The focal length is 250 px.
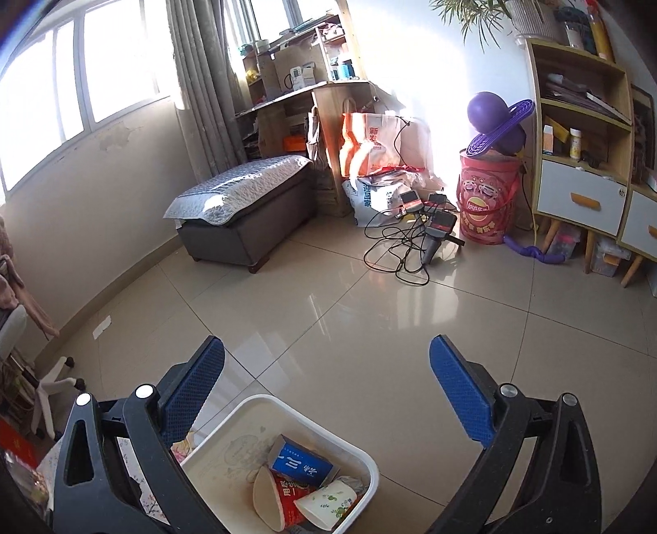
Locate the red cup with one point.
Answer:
(275, 493)

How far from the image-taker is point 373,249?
101.6 cm

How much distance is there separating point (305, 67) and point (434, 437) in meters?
1.815

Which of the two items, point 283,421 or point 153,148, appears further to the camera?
point 153,148

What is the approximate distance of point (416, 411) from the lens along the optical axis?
47.6cm

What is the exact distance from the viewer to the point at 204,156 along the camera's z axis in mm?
1308

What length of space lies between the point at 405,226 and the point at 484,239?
1.228ft

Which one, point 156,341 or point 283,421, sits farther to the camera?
point 156,341

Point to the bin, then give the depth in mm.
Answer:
[230,448], 289 mm

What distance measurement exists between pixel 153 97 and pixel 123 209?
78.3cm

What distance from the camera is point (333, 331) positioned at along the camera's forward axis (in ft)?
2.384

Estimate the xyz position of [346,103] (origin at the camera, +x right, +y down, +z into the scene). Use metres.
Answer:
(0.090, -0.843, 1.096)

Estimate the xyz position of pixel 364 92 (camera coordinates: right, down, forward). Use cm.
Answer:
(18.5, -90.4, 106.4)

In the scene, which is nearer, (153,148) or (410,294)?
(410,294)

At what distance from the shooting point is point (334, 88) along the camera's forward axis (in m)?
1.011

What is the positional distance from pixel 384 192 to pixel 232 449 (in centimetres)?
106.5

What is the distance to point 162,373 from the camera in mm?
697

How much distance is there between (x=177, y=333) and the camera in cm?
85.5

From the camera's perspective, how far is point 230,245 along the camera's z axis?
3.356 feet
